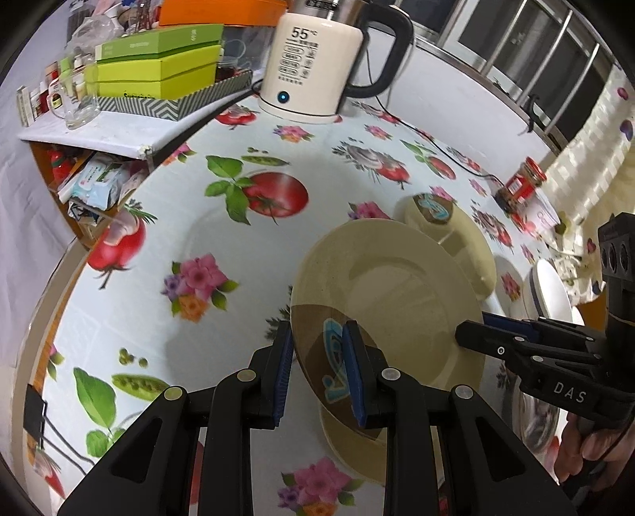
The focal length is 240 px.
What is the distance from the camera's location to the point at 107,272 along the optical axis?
5.79 inches

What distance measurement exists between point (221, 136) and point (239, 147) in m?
0.039

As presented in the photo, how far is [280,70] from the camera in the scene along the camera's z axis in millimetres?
268

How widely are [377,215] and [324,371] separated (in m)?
0.194

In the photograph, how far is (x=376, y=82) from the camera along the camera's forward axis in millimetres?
286

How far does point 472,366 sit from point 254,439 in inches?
6.19

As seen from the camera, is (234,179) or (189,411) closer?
(189,411)

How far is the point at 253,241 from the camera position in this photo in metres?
0.200

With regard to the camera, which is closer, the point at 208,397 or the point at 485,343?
the point at 208,397

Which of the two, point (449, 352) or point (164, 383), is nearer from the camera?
point (164, 383)

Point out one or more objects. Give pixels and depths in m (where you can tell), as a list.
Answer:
- cream kettle [309,63]: 0.252 m
- red label [520,185]
- flowered tablecloth [246,269]: 0.185 m

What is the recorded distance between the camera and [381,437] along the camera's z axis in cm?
9.9

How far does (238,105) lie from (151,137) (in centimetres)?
15.0

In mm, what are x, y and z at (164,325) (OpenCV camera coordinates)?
(-107, 41, 146)

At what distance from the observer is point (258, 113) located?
324 mm

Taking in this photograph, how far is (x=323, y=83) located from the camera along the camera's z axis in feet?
0.928

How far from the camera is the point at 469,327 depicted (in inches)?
5.44

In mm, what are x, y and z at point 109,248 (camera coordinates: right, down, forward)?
(-179, -16, 156)
